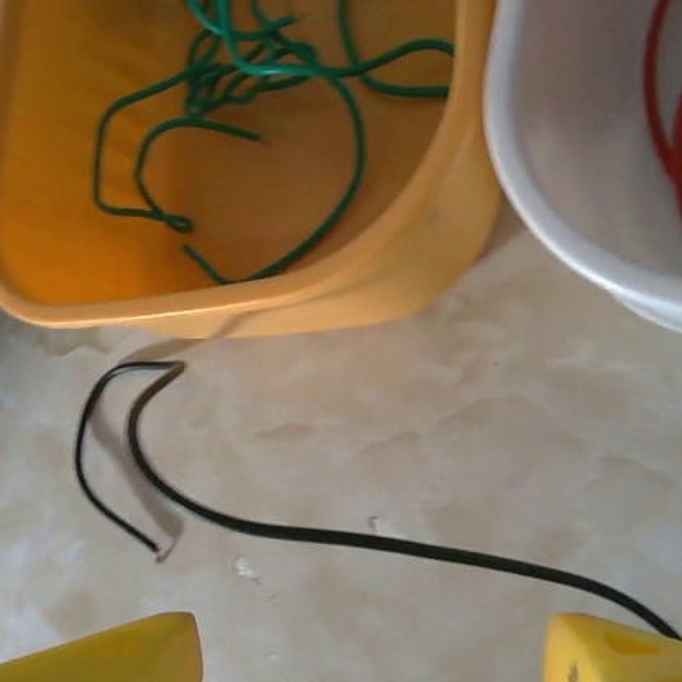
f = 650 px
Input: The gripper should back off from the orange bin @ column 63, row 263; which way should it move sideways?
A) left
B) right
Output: B
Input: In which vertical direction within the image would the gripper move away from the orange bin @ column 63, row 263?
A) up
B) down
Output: B
